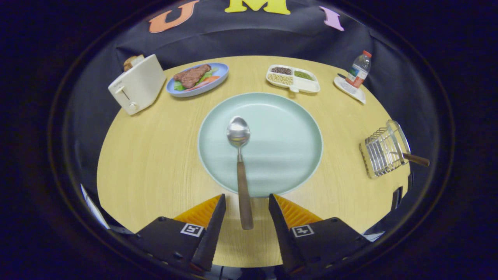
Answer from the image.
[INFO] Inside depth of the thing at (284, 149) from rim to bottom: 2.1cm
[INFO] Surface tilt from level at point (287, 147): 3°
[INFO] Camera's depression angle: 62°
